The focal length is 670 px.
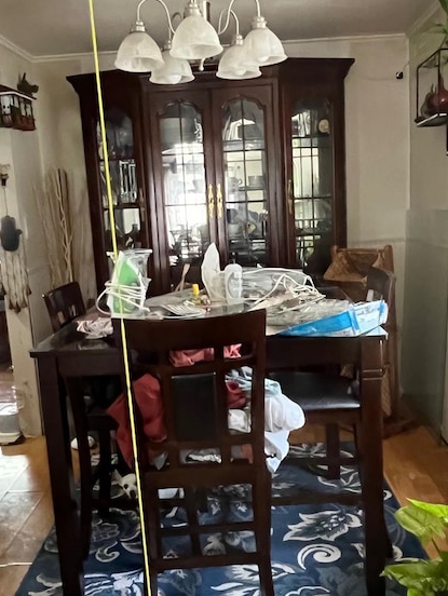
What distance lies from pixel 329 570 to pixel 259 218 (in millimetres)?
2163

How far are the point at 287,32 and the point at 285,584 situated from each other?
2923 mm

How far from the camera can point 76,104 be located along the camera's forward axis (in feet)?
13.6

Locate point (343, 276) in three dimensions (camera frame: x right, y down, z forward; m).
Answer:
(0.66, -0.11, 3.68)

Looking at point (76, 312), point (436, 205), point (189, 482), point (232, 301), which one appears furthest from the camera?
point (436, 205)

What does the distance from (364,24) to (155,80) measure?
1.65 metres

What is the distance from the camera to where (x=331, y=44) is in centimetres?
398

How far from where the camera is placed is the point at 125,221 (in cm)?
400

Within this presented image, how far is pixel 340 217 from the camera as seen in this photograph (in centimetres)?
391

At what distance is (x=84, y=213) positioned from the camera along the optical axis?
4.17m

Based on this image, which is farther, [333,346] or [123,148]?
[123,148]

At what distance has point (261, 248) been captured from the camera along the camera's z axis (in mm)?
3915

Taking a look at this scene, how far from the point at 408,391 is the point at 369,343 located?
6.91ft

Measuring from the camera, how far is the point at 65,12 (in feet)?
10.3

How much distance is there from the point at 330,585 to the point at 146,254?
4.22ft

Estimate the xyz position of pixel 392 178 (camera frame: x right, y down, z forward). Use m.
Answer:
(1.02, -0.72, 4.08)

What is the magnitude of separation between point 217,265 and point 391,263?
5.37 ft

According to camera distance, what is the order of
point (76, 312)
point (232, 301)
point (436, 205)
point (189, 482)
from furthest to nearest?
1. point (436, 205)
2. point (76, 312)
3. point (232, 301)
4. point (189, 482)

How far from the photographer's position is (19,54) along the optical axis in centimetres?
384

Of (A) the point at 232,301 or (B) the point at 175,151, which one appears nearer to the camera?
(A) the point at 232,301

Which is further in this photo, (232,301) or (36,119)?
(36,119)

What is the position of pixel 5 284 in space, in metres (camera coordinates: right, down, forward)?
(-1.21, -0.07, 3.73)

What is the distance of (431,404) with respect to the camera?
346cm
